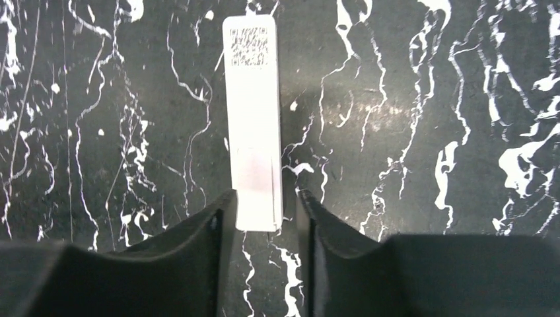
1. How far from the camera would you say the spot at <513, 125> is (m)?
0.208 m.
2. How far back from the lens is the spot at <440, 144> (m)?
0.214 m.
3. Estimate how far the spot at <14, 195> lies from the spot at <310, 94> in the physical scene. Answer in m.
0.263 m.
4. Report the point-to-point distance between the spot at <513, 125> and the spot at <209, 293>. Answer in m.
0.237 m.
5. depth from camera for the spot at <14, 195>
Answer in m.
0.241 m.
